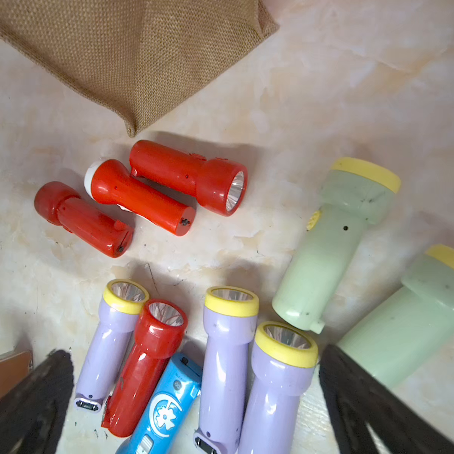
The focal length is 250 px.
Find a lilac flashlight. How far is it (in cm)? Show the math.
Position in the image: (231, 303)
Edges: (203, 368), (246, 372)
Apparent size = √((246 − 203)² + (372 − 368)²) = 43 px
Real size ≈ 3.6 cm
Depth = focal length × real size ÷ apparent size = 250 × 3.6 ÷ 43 = 20.9 cm
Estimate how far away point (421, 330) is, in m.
0.16
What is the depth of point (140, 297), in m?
0.26
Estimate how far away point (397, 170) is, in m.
0.20
